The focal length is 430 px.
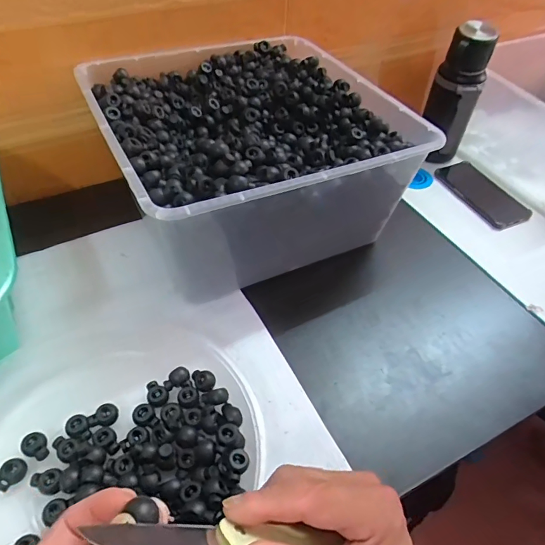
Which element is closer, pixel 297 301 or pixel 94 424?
pixel 94 424

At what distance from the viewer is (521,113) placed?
75.7 cm

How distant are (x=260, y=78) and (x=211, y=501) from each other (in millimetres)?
452

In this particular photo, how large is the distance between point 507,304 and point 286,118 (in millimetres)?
320

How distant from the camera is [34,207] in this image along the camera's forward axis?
52.8 centimetres

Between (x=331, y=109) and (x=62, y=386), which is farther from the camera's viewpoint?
(x=331, y=109)

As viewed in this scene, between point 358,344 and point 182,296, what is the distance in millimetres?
187

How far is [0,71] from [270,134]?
0.970ft

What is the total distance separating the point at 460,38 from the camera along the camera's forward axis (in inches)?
24.99

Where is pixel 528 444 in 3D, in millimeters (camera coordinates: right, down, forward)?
(690, 463, 1150)

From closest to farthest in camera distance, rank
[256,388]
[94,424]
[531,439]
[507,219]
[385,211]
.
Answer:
[94,424], [256,388], [385,211], [507,219], [531,439]

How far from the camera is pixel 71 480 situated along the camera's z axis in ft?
1.004

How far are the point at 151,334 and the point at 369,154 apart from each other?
0.274 meters

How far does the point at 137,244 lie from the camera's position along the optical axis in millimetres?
480

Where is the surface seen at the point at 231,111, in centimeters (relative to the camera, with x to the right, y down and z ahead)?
(-4.7, -18.3, 48.7)

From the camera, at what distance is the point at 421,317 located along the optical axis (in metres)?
0.451

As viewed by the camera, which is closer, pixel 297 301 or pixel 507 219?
pixel 297 301

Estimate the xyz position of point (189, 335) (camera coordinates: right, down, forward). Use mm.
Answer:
(-82, 62, 420)

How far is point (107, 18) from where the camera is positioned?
0.463 metres

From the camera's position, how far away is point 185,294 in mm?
450

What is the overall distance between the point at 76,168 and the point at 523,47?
0.931 m

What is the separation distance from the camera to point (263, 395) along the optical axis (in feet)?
1.213

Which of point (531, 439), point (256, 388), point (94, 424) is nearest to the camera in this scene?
point (94, 424)
